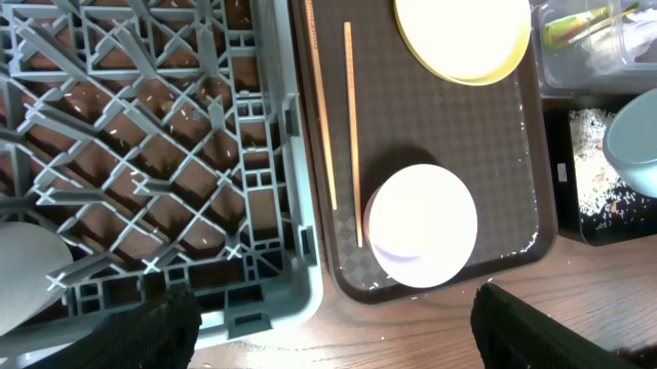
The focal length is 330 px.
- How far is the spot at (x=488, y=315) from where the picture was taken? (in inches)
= 3.4
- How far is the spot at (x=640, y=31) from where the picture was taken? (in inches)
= 18.3
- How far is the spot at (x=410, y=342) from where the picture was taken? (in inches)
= 14.5
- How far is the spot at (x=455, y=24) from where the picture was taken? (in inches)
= 15.5
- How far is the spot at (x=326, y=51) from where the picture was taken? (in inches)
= 13.7
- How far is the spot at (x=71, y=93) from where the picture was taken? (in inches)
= 11.0
